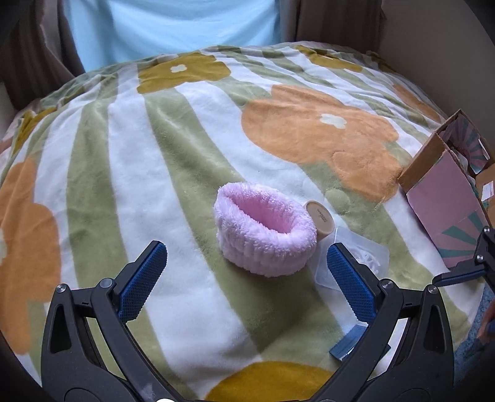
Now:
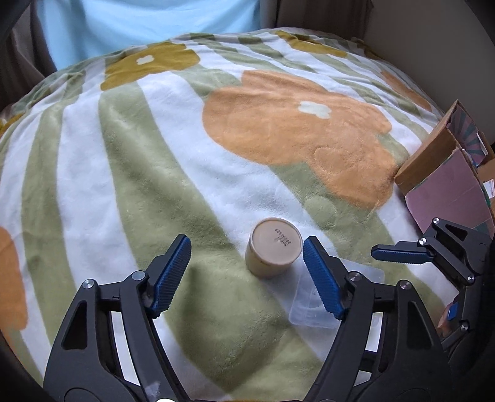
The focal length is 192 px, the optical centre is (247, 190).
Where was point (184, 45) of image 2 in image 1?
[214, 57]
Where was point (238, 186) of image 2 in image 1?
[275, 178]
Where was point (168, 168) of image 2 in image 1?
[218, 161]
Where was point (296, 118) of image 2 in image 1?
[318, 128]
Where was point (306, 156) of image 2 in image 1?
[326, 157]
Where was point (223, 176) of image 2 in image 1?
[263, 170]
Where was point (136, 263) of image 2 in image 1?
[192, 232]
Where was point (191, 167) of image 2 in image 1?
[237, 162]
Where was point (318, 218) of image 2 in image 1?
[336, 205]
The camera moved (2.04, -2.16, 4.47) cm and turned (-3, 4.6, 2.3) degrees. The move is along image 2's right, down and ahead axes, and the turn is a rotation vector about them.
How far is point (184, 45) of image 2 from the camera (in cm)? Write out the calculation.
Match in image 1: (214, 57)
Lens distortion: too large to triangulate
Depth by eye ≈ 39.6 cm
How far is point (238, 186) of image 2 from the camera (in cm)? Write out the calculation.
Match in image 1: (275, 178)
Lens distortion: small
Corrected for the turn = (275, 178) rotated by (3, -4.6, -2.3) degrees = (259, 167)
Parallax in x = 259 − 238 = 21 px
Pixels from centre = 259 − 247 = 12 px
Depth = (focal length × move right − pixels from centre × move ahead) / parallax = (192 × 2.04 − 12 × 4.47) / 21 = (391.68 − 53.64) / 21 = 338.04 / 21 = 16.1 cm
